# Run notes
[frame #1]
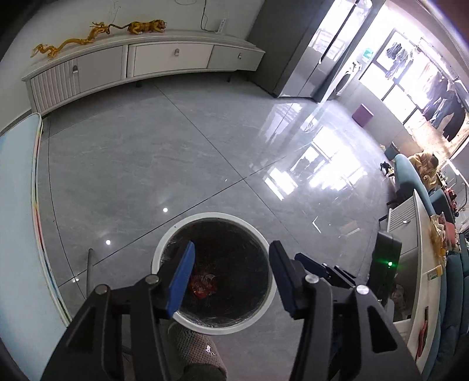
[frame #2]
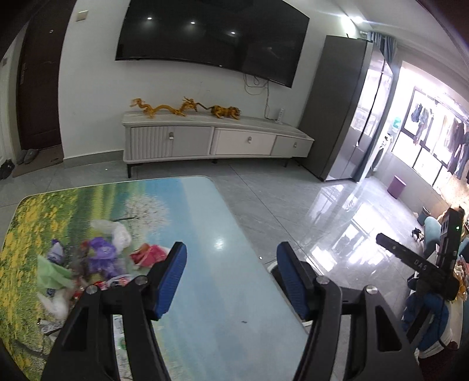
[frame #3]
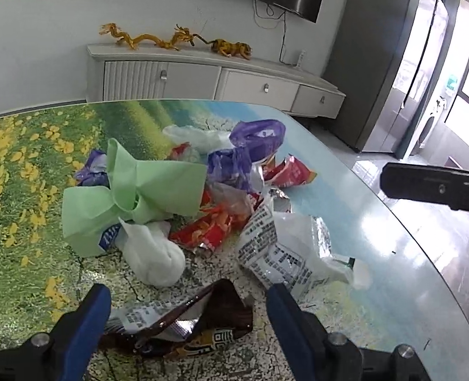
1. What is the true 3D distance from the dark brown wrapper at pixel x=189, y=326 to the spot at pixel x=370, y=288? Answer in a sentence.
From the dark brown wrapper at pixel x=189, y=326 to the spot at pixel x=370, y=288 it is 189 mm.
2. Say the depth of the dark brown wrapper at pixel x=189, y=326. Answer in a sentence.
The dark brown wrapper at pixel x=189, y=326 appears at a camera distance of 109 mm.
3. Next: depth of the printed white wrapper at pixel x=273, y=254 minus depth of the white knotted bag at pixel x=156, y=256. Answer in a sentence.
Behind the white knotted bag at pixel x=156, y=256, at a greater camera distance, sits the printed white wrapper at pixel x=273, y=254, by 49 mm.
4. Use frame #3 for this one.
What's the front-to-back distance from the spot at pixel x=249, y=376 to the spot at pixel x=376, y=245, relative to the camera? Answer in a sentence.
Measured from the camera, the spot at pixel x=376, y=245 sits behind the spot at pixel x=249, y=376 by 141 mm.
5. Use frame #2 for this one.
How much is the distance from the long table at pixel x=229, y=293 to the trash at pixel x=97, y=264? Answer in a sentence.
distance from the long table at pixel x=229, y=293 to the trash at pixel x=97, y=264 is roughly 202 mm
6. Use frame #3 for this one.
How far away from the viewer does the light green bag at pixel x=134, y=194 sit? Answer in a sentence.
The scene depth at the light green bag at pixel x=134, y=194 is 154 mm.
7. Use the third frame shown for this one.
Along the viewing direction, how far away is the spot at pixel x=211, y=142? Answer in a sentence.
The distance from the camera to the spot at pixel x=211, y=142 is 280 mm.
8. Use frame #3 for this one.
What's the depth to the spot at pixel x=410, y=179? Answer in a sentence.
The range from the camera to the spot at pixel x=410, y=179 is 138 mm.
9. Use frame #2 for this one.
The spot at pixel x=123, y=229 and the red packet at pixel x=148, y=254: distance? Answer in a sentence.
Measured point to point, the spot at pixel x=123, y=229 and the red packet at pixel x=148, y=254 are 74 mm apart.
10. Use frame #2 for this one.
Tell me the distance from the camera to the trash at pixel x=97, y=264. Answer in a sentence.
The trash at pixel x=97, y=264 has a depth from the camera of 186 mm.
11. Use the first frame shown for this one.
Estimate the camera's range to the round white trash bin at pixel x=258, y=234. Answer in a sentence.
The scene depth at the round white trash bin at pixel x=258, y=234 is 382 mm.
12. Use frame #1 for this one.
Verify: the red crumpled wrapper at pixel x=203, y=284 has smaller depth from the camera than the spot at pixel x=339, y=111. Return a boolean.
true
